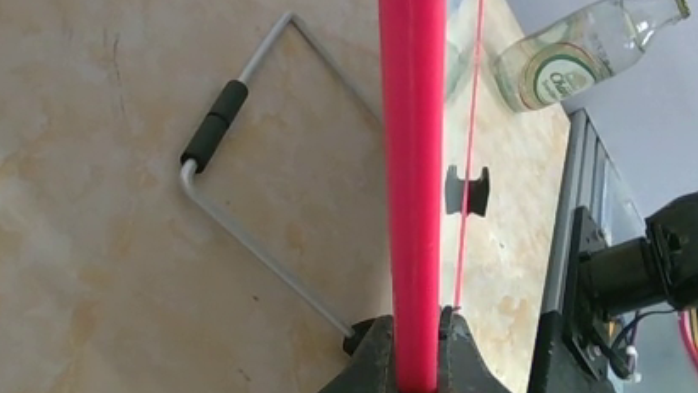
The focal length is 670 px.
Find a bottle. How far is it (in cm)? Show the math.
Pixel: (596, 41)
Edge pixels: (576, 12), (608, 77)
Size in the image = √((608 − 576)² + (77 − 12)²) = 72 px
Real size ≈ 6.4 cm
Distance from the camera = focal length × real size ÷ size in the image = 670 × 6.4 ÷ 72 = 59.6 cm
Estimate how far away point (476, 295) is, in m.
0.440
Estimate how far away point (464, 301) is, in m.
0.423
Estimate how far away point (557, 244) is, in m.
0.607
